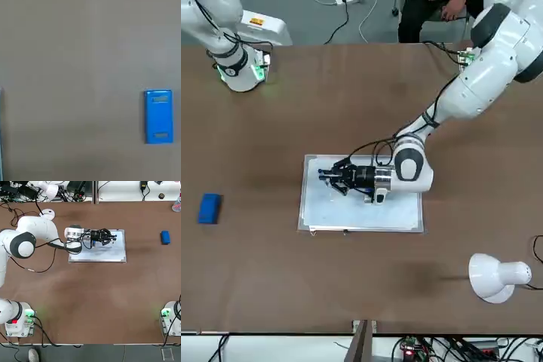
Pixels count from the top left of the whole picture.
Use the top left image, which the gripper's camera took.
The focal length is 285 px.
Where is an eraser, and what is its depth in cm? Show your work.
Pixel: (158, 116)
Endpoints: (158, 89), (158, 144)
Span in pixels = 144 − 89 = 55 px
True span ≈ 10.9 cm
Distance from the camera = focal length × true span / span in pixels = 285 × 10.9 / 55 = 56.5 cm
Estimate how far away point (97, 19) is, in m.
0.592
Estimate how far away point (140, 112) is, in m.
0.600
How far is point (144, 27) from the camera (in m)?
0.594
